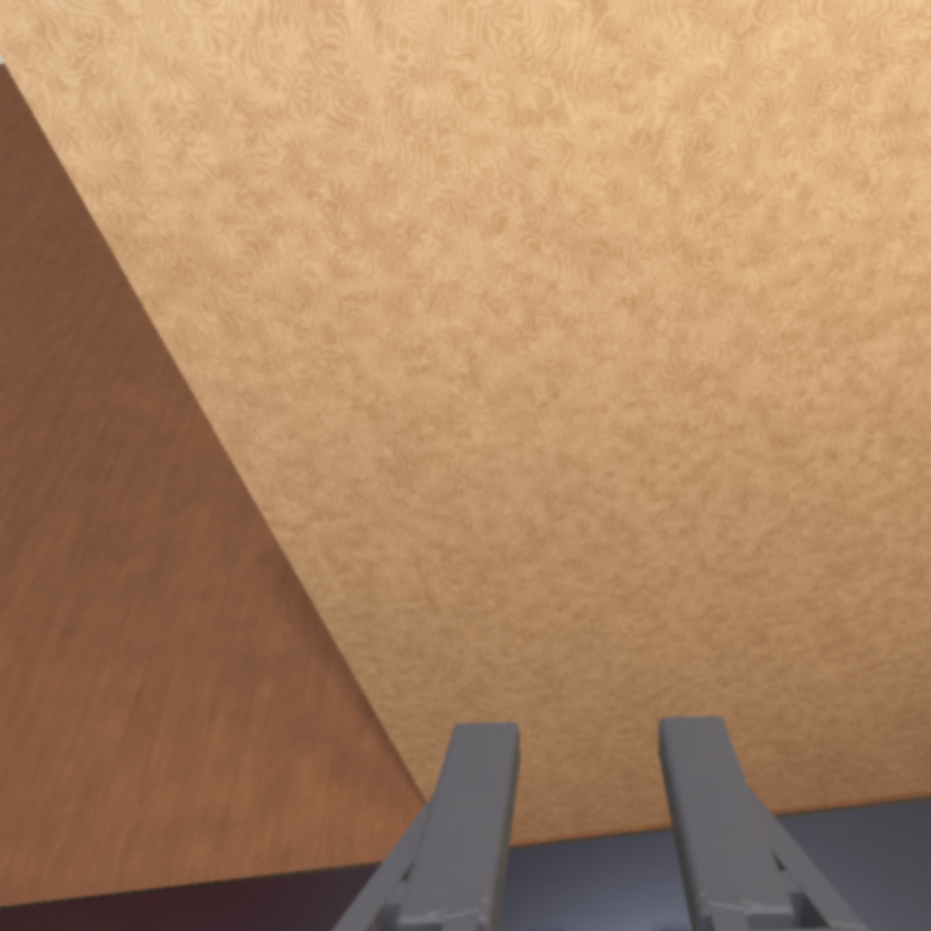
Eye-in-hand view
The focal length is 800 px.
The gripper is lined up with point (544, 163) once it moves 2.0 centimeters to the left and 14.8 centimeters up.
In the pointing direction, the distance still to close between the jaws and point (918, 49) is 35.2 centimeters.
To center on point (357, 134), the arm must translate left.
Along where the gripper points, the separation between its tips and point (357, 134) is 35.1 centimeters.
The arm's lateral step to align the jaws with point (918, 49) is 17.6 centimeters to the right.
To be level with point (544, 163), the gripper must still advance 36.8 centimeters.
